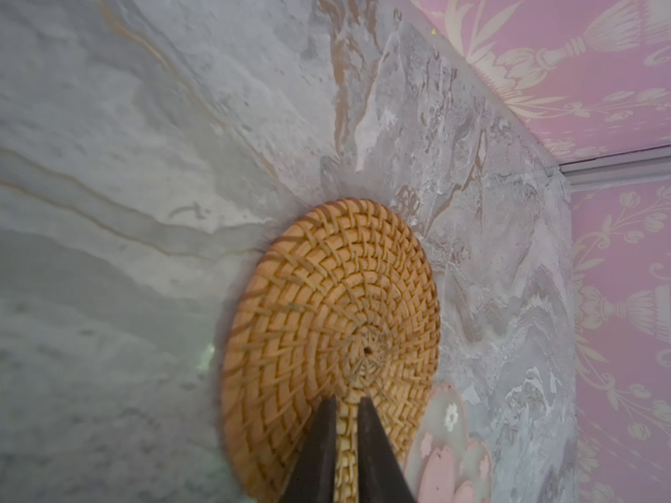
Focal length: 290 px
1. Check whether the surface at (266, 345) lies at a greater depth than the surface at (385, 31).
No
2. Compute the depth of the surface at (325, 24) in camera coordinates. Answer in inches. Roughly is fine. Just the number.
4
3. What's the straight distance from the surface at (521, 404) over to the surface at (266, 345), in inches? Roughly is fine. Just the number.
10
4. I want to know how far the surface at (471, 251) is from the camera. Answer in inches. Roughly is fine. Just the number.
8
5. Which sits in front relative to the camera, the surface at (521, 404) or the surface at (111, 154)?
surface at (111, 154)
